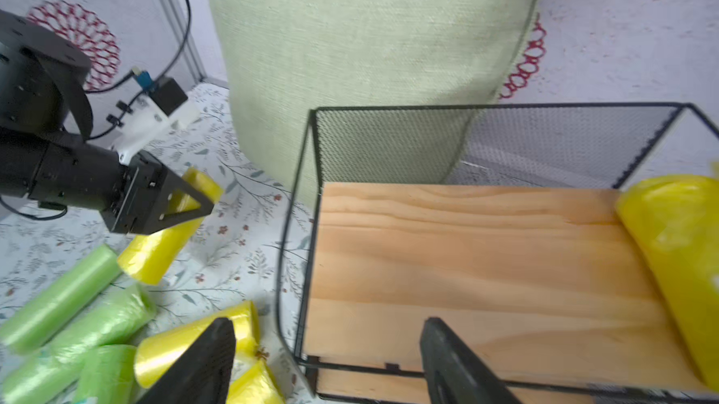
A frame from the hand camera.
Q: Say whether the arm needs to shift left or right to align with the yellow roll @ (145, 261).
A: left
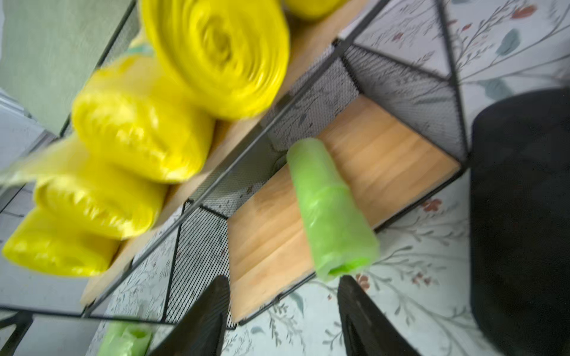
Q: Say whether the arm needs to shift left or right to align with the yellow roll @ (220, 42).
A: left
